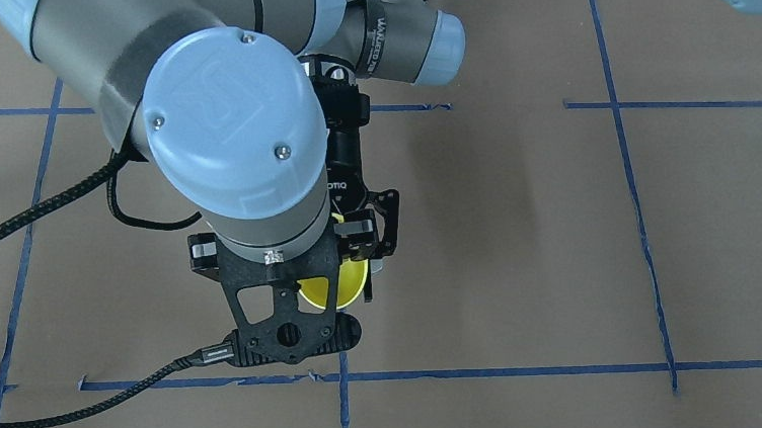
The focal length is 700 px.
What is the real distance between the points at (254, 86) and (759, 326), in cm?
80.0
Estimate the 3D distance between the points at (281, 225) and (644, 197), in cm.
73.1
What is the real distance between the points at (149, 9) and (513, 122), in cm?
75.1
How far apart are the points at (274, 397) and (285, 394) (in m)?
0.01
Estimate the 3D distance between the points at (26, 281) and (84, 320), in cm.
9.5
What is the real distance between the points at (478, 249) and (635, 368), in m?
0.24
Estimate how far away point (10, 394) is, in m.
0.81
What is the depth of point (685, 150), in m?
1.00
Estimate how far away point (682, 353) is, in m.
0.87
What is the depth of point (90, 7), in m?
0.32
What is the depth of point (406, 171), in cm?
96.2
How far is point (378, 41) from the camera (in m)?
0.69
